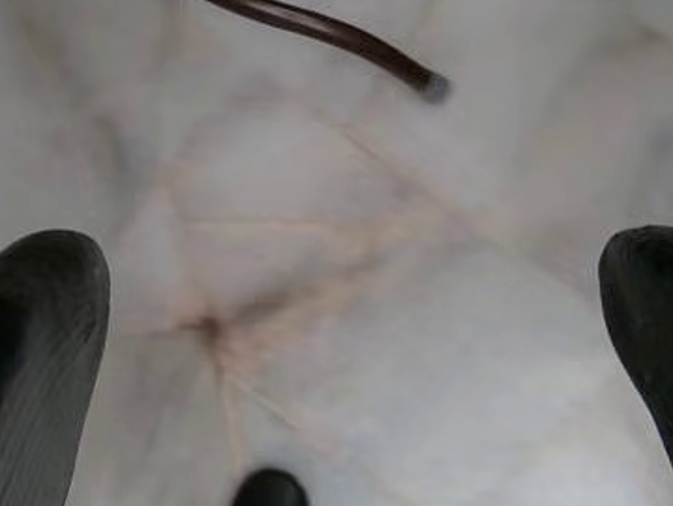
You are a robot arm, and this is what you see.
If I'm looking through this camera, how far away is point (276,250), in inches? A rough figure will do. 27in
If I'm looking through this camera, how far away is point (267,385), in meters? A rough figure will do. 0.65m
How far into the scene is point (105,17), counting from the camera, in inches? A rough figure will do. 30in
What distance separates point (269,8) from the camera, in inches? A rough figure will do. 23in
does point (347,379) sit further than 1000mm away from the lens no
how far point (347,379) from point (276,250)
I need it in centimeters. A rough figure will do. 13cm
